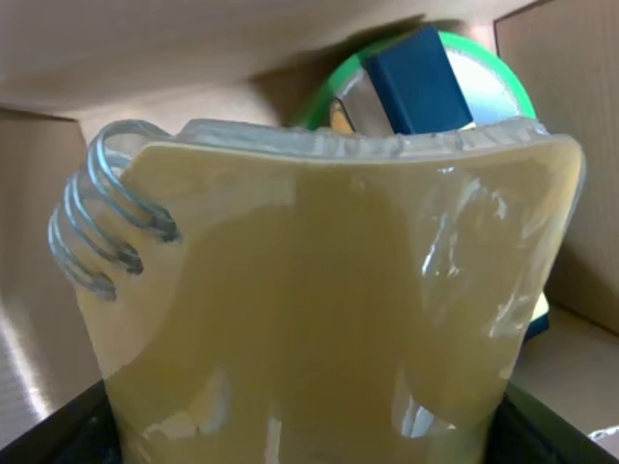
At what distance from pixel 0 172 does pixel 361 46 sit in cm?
12.8

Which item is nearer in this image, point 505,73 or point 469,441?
point 469,441

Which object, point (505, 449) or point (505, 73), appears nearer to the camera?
point (505, 449)

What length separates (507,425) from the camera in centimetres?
7.9

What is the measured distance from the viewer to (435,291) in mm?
73

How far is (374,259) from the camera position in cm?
7.0

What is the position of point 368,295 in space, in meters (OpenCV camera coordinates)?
(0.008, 0.009, 0.071)

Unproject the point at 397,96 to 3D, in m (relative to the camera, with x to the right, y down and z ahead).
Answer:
(0.027, -0.041, 0.150)

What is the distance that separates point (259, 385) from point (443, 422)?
0.030m

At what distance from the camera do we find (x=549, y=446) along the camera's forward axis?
68 millimetres

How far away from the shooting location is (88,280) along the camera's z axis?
2.89 inches

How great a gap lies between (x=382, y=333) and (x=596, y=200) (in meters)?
0.142

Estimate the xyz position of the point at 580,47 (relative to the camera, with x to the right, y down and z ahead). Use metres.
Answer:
(0.092, -0.063, 0.167)

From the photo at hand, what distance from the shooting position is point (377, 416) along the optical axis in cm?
7.7

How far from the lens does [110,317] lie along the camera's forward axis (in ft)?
0.245

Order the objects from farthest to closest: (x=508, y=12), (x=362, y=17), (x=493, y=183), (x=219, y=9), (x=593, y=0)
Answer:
(x=508, y=12), (x=593, y=0), (x=362, y=17), (x=219, y=9), (x=493, y=183)

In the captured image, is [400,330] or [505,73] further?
[505,73]

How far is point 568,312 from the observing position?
0.210m

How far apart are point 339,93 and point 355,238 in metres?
0.099

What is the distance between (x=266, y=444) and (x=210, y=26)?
86 millimetres

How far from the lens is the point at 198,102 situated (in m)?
0.202

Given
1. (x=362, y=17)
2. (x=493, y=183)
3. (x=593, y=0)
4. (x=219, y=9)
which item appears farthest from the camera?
(x=593, y=0)
